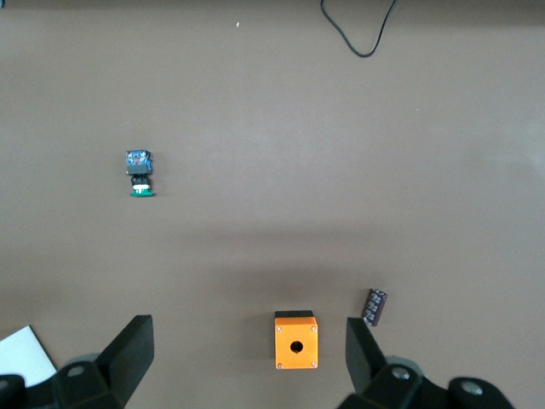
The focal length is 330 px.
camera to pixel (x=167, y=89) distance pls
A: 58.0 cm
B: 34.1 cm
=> A
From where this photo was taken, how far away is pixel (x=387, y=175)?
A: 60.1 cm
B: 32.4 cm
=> A
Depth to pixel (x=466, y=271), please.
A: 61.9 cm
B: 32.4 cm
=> A
